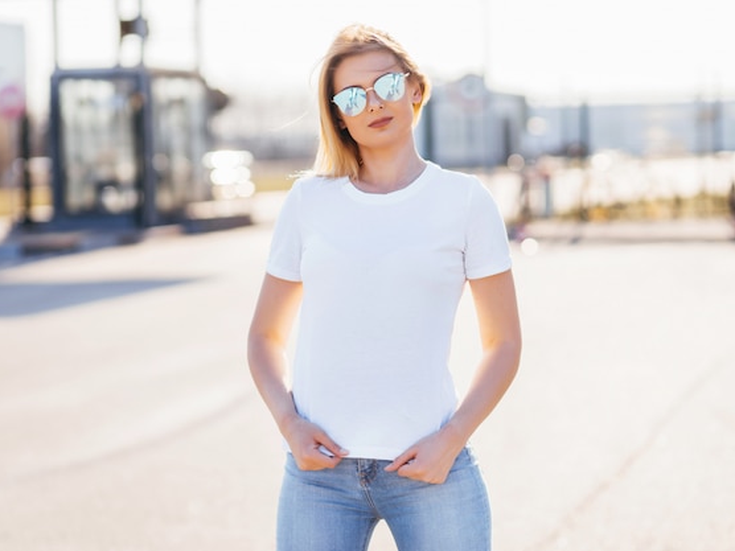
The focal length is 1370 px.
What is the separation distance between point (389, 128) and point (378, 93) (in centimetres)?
8

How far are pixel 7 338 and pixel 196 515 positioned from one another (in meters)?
6.24

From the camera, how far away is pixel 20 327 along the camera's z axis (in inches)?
489

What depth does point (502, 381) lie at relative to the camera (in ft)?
9.51

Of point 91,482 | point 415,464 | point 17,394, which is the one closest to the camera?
point 415,464

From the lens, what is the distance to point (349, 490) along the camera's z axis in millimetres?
2820

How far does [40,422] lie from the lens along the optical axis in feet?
26.3

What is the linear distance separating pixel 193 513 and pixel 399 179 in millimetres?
3364

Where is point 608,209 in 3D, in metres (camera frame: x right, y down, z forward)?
(4.57, -1.25, 26.02)

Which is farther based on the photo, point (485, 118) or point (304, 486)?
point (485, 118)

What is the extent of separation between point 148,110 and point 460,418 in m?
23.0

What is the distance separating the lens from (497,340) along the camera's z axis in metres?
2.92

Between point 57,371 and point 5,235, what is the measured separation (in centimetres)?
1543

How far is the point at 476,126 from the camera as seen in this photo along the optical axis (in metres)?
56.9

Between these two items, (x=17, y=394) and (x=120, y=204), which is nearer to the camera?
(x=17, y=394)

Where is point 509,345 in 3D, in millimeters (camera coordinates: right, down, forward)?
(301, 149, 2914)

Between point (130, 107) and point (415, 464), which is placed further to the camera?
point (130, 107)

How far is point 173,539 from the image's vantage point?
555 centimetres

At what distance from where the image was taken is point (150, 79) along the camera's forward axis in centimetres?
2525

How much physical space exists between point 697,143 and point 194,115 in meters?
9.80

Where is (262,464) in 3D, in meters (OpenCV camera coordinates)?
(-0.52, 0.94, 6.86)

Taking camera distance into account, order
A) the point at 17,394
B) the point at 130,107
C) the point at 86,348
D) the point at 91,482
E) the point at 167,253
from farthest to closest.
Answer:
1. the point at 130,107
2. the point at 167,253
3. the point at 86,348
4. the point at 17,394
5. the point at 91,482

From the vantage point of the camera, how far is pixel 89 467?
22.5ft
